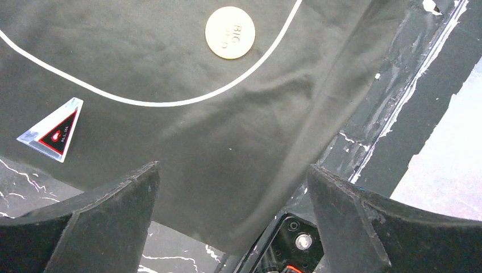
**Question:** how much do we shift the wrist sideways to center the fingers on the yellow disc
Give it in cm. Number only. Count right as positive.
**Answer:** -0.4

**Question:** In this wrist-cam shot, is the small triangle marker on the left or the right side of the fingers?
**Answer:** left

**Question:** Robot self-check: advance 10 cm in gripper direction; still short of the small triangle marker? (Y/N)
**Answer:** N

